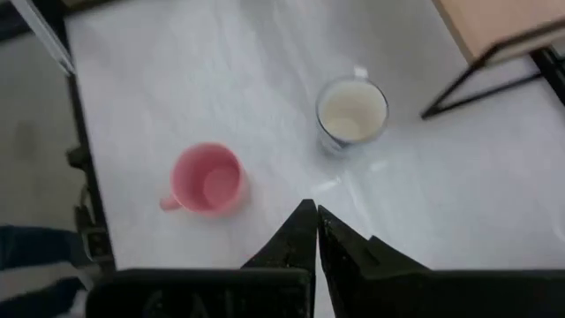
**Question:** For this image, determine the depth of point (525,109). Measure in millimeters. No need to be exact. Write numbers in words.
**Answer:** Four hundred thirty-five millimetres

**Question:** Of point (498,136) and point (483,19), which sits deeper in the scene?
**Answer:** Point (498,136)

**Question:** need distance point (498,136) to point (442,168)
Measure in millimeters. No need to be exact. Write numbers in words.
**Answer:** One hundred one millimetres

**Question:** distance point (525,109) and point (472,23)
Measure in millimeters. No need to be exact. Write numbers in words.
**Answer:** Two hundred twenty millimetres

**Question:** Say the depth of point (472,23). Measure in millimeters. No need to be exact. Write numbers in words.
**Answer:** Three hundred ten millimetres

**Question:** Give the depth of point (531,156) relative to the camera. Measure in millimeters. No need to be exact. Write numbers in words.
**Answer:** Four hundred nineteen millimetres

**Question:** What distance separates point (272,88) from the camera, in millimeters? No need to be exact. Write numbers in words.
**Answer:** Four hundred seventy-one millimetres

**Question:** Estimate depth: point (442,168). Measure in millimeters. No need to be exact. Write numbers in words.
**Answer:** Four hundred twenty-three millimetres

